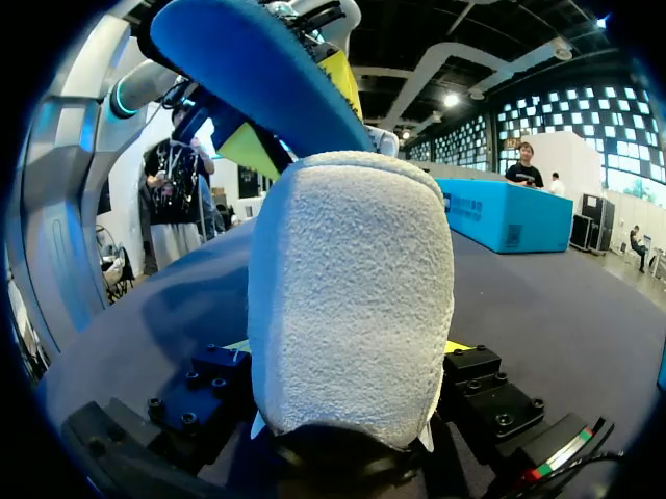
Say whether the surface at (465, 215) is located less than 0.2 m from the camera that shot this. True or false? False
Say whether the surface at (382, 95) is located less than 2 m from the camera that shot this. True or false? False
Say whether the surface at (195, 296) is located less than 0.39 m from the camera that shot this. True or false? True
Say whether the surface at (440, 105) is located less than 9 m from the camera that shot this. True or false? True
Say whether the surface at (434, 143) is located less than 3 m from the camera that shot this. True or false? False
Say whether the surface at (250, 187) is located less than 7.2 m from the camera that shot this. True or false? True
